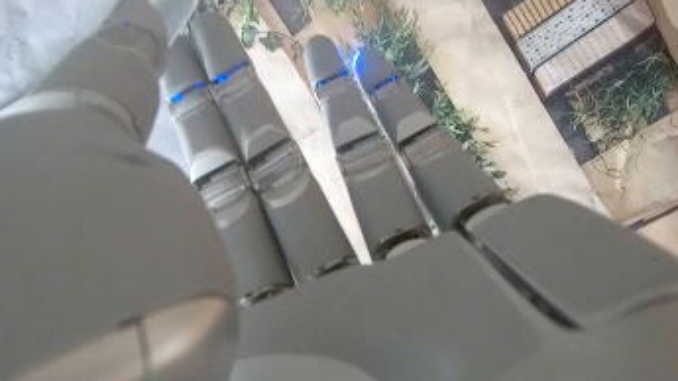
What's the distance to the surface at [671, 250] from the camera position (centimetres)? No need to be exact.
45 centimetres
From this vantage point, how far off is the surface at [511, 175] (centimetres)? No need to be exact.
48 centimetres
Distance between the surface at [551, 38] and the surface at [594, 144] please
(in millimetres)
109 millimetres
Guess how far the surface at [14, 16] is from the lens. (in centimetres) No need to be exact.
62 centimetres
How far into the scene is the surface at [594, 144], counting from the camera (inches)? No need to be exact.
18 inches
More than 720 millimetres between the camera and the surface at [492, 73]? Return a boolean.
False
